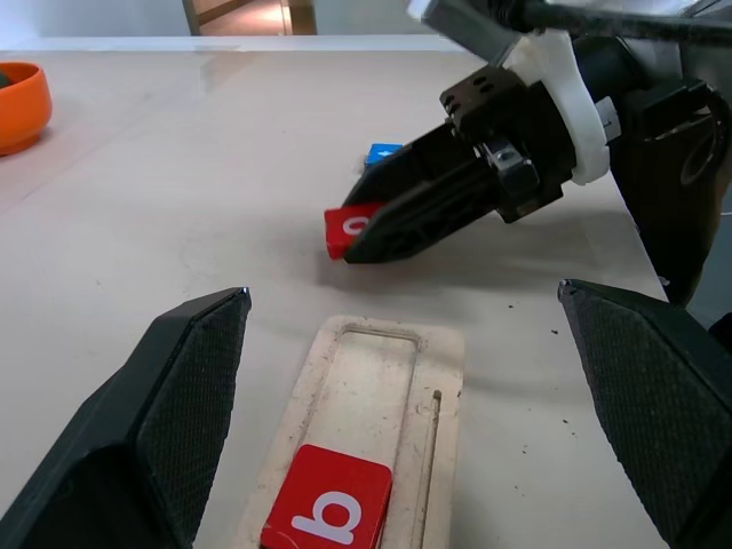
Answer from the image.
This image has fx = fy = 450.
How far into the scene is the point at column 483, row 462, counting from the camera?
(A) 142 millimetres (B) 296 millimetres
(A) 142 millimetres
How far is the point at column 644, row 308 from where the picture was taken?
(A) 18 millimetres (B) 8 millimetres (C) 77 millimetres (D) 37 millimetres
(C) 77 millimetres
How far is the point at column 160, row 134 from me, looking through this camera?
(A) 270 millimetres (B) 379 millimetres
(B) 379 millimetres
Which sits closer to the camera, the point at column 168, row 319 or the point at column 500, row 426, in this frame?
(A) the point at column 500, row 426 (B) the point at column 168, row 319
(B) the point at column 168, row 319
